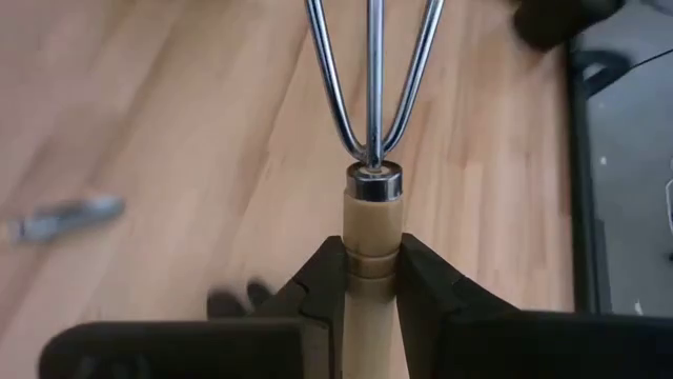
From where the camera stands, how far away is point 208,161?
0.331 metres

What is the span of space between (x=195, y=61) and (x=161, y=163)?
0.122 metres

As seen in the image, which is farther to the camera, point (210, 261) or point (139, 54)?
point (139, 54)

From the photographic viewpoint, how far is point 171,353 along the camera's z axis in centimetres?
3.5

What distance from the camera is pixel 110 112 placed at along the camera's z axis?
12.67 inches

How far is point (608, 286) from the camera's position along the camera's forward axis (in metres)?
0.391

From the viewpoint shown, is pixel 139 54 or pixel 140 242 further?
pixel 139 54

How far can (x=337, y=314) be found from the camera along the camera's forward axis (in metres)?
0.071

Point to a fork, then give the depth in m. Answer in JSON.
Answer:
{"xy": [370, 117], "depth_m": 0.088}

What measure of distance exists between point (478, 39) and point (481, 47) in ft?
0.051

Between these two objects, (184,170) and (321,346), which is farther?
(184,170)

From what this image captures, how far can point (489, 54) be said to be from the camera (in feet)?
1.611

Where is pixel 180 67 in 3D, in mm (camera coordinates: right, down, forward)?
(-161, -130, 356)

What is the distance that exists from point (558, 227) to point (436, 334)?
0.441 m

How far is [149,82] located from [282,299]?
35.3cm

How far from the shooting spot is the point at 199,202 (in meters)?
0.316

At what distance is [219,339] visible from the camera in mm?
34

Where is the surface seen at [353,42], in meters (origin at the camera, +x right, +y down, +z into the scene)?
(0.026, -0.188, 0.429)
